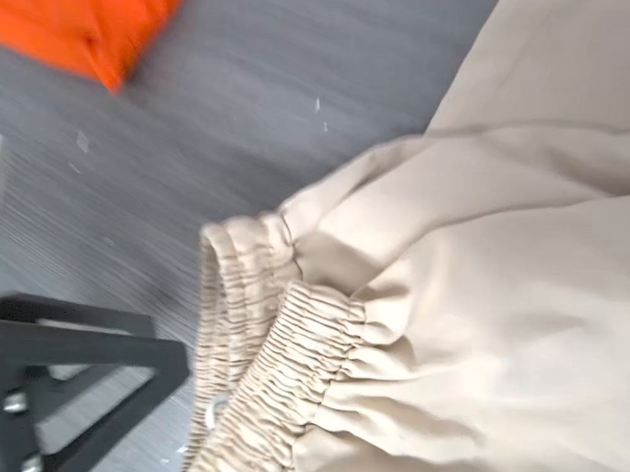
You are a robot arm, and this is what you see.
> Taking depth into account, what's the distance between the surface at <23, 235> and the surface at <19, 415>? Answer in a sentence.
That's roughly 21 centimetres.
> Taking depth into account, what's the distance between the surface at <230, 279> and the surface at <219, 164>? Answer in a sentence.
That's roughly 8 centimetres.
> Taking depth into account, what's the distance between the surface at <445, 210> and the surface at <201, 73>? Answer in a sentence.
That's roughly 16 centimetres.
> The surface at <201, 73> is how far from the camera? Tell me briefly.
26 centimetres or so.
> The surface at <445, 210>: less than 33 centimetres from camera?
yes
